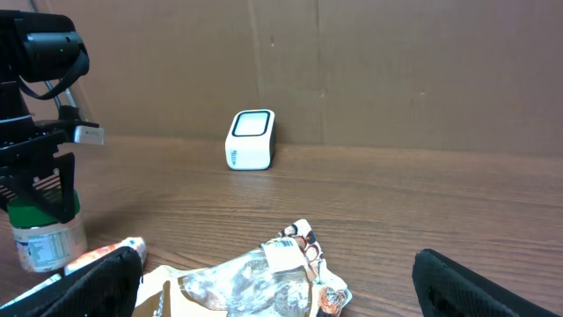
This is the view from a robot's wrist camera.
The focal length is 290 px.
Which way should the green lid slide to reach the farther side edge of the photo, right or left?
right
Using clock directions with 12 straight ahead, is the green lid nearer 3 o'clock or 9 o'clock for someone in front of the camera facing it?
3 o'clock
